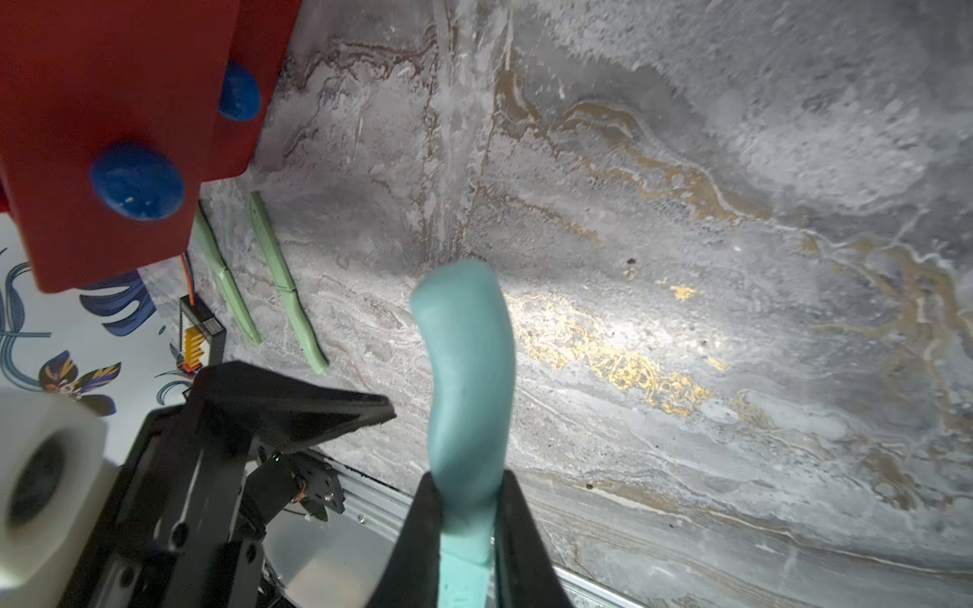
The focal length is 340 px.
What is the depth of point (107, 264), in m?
0.182
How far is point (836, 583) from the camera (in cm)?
18.3
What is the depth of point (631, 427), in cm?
20.7
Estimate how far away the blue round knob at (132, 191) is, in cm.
13.7
